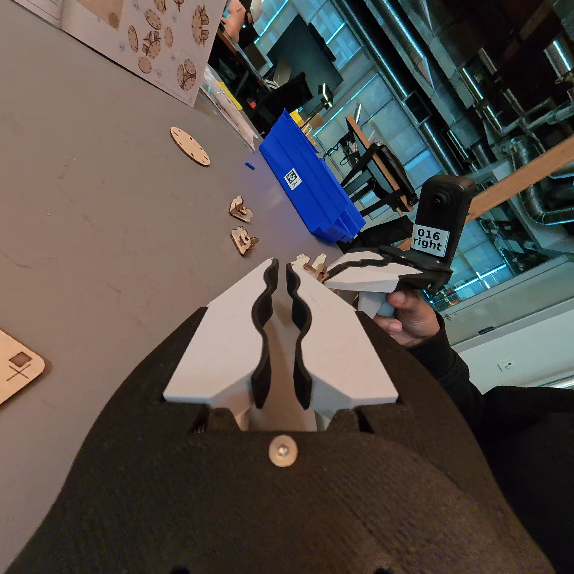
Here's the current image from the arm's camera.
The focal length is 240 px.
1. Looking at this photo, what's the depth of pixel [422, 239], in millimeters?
273 millimeters
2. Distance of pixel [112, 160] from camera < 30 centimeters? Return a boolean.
true
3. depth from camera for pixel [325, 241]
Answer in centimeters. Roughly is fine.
63 centimeters
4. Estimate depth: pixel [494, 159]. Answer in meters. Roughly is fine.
4.04 meters
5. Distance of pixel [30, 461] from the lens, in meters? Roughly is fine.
0.08 meters
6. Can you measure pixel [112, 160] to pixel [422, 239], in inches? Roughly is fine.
12 inches
